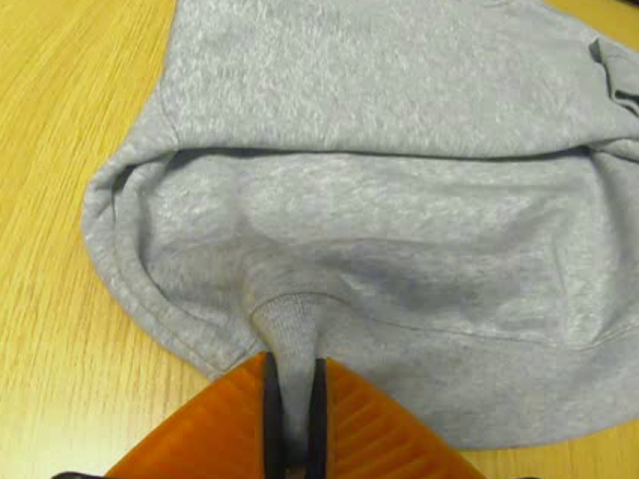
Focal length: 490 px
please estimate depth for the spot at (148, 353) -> The range from the camera to the spot at (148, 353) is 15.4 centimeters.
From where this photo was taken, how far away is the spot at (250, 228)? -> Relative to the camera, the spot at (250, 228) sits at a depth of 17.9 centimeters.
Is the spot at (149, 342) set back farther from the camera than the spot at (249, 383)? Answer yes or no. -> yes
